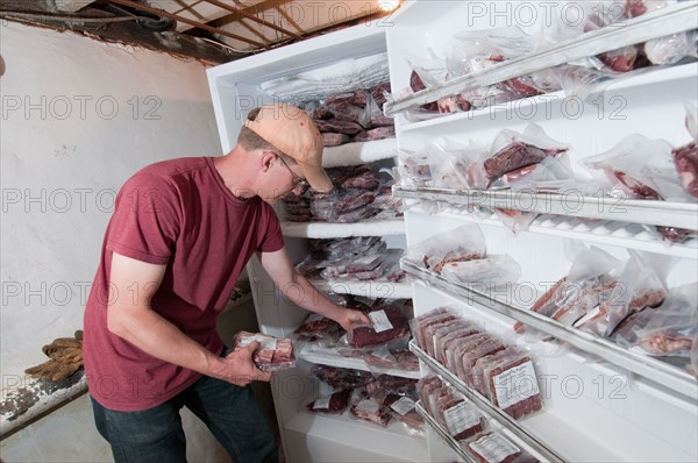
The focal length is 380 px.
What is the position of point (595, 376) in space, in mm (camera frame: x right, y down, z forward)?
(712, 419, 1105)

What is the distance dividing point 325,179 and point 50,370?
1.27 m

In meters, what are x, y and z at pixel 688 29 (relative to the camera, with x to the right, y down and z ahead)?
(0.45, -0.26, 0.50)

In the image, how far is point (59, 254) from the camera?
1.55m

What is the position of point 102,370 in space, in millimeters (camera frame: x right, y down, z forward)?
(-807, 456, 1253)

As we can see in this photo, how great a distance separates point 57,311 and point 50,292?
84 millimetres

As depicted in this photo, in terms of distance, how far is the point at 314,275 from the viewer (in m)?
1.79

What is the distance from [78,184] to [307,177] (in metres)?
1.10

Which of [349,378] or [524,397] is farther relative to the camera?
[349,378]

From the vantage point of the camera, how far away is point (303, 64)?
146 centimetres

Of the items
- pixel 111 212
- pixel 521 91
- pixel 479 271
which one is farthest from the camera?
pixel 111 212

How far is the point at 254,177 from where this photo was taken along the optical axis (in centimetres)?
123

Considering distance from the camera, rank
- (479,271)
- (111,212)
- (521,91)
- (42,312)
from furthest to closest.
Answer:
1. (111,212)
2. (42,312)
3. (479,271)
4. (521,91)

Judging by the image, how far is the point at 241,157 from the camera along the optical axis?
124cm

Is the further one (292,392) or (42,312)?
(292,392)

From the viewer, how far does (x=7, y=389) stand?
1.38 m

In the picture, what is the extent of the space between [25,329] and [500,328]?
1.76m

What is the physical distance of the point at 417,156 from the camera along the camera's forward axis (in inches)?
46.3

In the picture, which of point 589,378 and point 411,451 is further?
point 411,451

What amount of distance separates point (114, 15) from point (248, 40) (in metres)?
0.67

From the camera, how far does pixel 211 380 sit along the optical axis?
1.49m

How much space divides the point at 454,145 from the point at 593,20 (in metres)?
0.51

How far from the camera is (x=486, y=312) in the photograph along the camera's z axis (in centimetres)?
104
